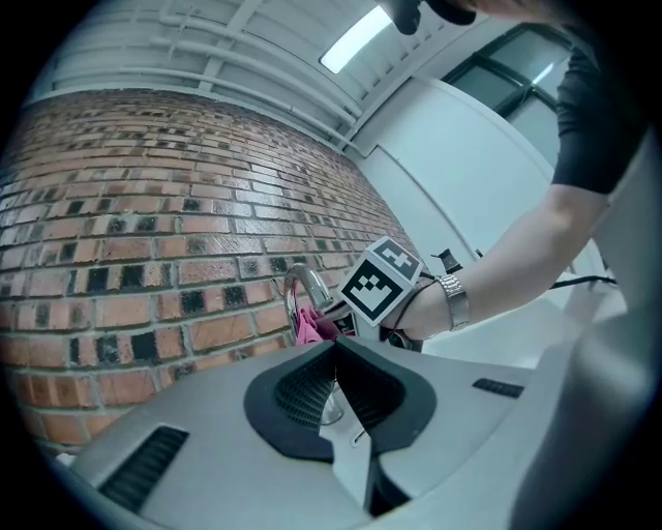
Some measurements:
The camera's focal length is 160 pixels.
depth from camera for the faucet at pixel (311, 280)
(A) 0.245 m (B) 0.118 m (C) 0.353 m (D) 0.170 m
(D) 0.170 m
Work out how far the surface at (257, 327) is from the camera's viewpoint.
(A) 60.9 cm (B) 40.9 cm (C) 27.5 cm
(C) 27.5 cm
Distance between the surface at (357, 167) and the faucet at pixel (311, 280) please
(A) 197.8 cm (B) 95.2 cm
(A) 197.8 cm
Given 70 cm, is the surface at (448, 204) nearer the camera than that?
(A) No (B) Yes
(A) No
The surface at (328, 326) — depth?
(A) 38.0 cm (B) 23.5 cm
(B) 23.5 cm
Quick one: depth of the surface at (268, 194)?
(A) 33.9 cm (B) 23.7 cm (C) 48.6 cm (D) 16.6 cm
(C) 48.6 cm
